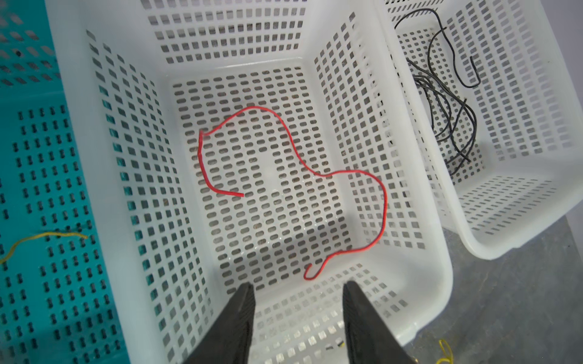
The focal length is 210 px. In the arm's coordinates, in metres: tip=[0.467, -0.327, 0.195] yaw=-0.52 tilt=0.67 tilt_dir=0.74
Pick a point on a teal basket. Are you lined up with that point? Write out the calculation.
Teal basket: at (59, 324)
Spot straight below the gripper: (260, 247)
Error right in the picture ≈ -0.195 m
Error up in the picture ≈ -0.064 m
Picture right, in the arm's axes = (cos(yaw), sin(yaw)) = (cos(-0.52), sin(-0.52)) = (0.868, -0.497)
Picture up, in the arm's axes = (-sin(yaw), cos(yaw)) = (0.497, 0.868)
Move = error right · picture right + error up · picture up = -0.195 · (0.868, -0.497) + (-0.064) · (0.497, 0.868) = (-0.201, 0.041) m
New position = tip + move = (0.467, -0.327) + (-0.201, 0.041) = (0.266, -0.286) m
Distance to move = √((-0.201)² + 0.041²) = 0.205 m
Lined up (within 0.02 m)? 0.205 ≥ 0.02, so no
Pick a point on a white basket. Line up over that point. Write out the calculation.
White basket: at (171, 62)
Spot straight below the gripper: (260, 247)
Error right in the picture ≈ -0.110 m
Error up in the picture ≈ 0.198 m
Picture right, in the arm's axes = (cos(yaw), sin(yaw)) = (cos(-0.52), sin(-0.52)) = (0.868, -0.497)
Picture up, in the arm's axes = (-sin(yaw), cos(yaw)) = (0.497, 0.868)
Move = error right · picture right + error up · picture up = -0.110 · (0.868, -0.497) + 0.198 · (0.497, 0.868) = (0.003, 0.227) m
New position = tip + move = (0.467, -0.327) + (0.003, 0.227) = (0.470, -0.100) m
Distance to move = √(0.003² + 0.227²) = 0.227 m
Lined up before moving (within 0.02 m)? 0.227 ≥ 0.02, so no
